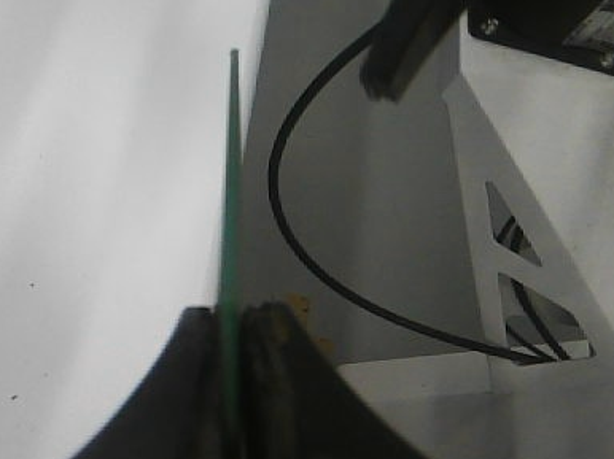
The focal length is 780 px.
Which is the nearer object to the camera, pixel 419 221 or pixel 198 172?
pixel 198 172

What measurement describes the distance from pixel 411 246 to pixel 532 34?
816 mm

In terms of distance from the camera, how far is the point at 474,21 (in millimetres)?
426

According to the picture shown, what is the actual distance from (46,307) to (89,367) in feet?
0.091

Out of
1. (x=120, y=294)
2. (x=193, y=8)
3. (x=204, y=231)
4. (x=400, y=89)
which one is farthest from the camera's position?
(x=193, y=8)

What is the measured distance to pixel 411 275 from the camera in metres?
1.213

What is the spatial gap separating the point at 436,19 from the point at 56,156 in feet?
0.671

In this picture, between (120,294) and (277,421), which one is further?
(120,294)

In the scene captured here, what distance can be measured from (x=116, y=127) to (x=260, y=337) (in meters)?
0.237

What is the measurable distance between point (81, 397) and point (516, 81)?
0.927 feet

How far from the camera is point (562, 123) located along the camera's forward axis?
0.437 m

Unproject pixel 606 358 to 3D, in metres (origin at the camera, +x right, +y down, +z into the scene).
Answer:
(0.162, 0.069, 0.452)

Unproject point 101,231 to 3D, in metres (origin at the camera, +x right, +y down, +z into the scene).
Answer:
(-0.082, 0.001, 0.305)

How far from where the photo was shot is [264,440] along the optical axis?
0.309 ft

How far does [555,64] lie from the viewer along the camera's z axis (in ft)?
1.442

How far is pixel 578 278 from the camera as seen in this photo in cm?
43.7

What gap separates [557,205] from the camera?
1.415ft

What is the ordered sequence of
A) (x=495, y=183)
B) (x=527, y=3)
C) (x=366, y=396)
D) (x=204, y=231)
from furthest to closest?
(x=366, y=396) → (x=495, y=183) → (x=527, y=3) → (x=204, y=231)

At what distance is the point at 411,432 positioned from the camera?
670mm

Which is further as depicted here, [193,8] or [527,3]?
[527,3]

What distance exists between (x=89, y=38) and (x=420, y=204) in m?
0.975

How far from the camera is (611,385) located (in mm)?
454

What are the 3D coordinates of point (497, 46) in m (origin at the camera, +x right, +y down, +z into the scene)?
(0.102, -0.099, 0.429)
